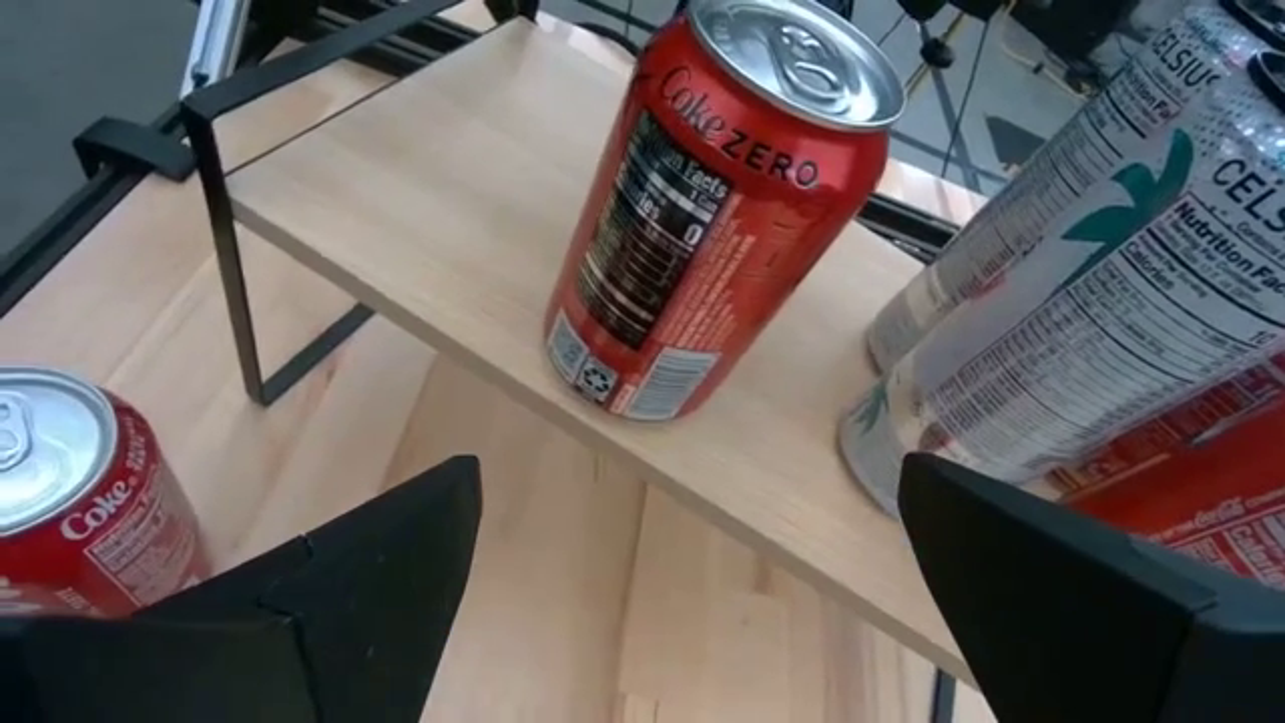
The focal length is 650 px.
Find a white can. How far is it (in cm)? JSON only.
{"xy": [1135, 312], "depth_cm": 15.4}
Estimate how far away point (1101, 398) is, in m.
0.170
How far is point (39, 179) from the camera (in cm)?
37.6
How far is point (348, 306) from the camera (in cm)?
38.0
